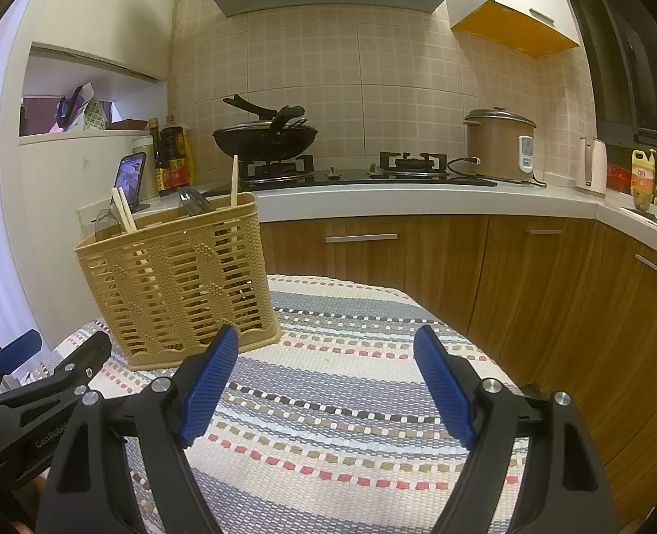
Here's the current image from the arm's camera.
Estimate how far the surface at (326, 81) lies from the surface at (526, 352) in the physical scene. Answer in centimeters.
Just about 123.6 centimeters.
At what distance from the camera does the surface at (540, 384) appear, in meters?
Somewhere near 0.797 meters.
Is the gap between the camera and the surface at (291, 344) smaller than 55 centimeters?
Yep.
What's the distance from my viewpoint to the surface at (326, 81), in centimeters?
Roughly 88.5 centimeters.
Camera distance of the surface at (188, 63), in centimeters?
Close to 80.3 centimeters.
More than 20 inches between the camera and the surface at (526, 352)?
Yep.
